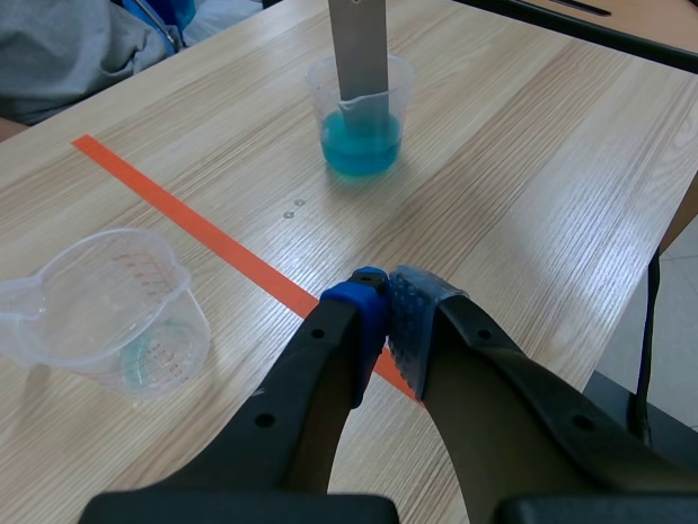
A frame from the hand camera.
Query: how far is point (296,129) from point (639,213) in real life
Result: about 34.9 cm
Query: Give me the range from the camera to point (296,129).
Result: about 48.5 cm
Query: between point (28,467) and point (639,213) which is further from camera
Result: point (639,213)
Query: Give the depth of point (79,47) relative to the camera.
Result: about 70.9 cm
Query: Which lies at a shorter distance from the camera: point (518,254) or point (297,179)?
Result: point (518,254)
Query: What depth would a depth sensor at the camera report for point (627,264)?
Result: about 36.4 cm
Query: I want to know how far point (79,47) is from point (297,179).
Result: about 53.7 cm
